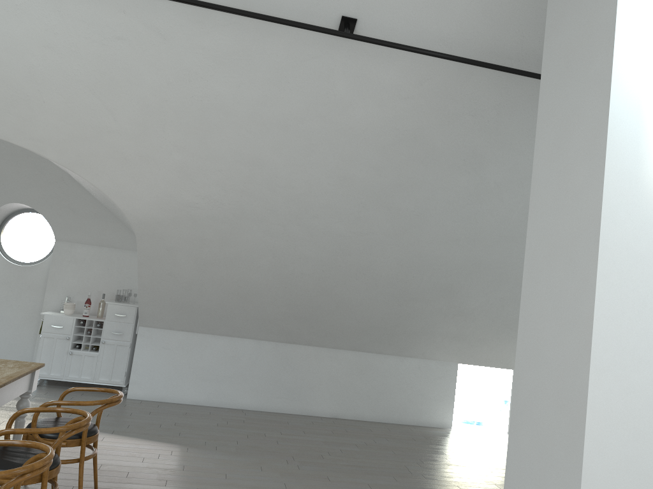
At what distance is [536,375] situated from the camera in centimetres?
321

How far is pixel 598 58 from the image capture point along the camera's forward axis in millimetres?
3092

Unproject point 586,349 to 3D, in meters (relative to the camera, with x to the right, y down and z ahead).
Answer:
(1.30, 0.61, 2.82)

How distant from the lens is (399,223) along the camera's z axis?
582 centimetres

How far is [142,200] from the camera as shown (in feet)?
18.2

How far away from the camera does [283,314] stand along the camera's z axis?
23.1 ft

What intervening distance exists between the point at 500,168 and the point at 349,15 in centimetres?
210

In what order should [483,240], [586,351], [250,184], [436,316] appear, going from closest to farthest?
[586,351] → [250,184] → [483,240] → [436,316]

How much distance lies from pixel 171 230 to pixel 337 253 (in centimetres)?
177

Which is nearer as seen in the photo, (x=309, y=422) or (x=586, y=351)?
(x=586, y=351)

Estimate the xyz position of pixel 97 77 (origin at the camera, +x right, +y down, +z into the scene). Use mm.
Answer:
(-1833, -1201, 4533)

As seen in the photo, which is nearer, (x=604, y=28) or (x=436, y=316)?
(x=604, y=28)

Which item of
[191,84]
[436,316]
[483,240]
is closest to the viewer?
[191,84]

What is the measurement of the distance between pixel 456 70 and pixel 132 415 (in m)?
5.00

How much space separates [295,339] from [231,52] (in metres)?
4.23

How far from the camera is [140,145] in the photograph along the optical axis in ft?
16.6

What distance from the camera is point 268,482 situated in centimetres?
474

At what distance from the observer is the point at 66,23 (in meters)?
4.19

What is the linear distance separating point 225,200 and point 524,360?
3.27 m

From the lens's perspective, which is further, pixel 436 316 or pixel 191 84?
pixel 436 316

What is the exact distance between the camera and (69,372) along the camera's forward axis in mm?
7223

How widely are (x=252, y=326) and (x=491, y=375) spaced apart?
1542 centimetres

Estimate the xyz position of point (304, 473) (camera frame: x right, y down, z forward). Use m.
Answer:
(-0.20, 2.23, 5.11)
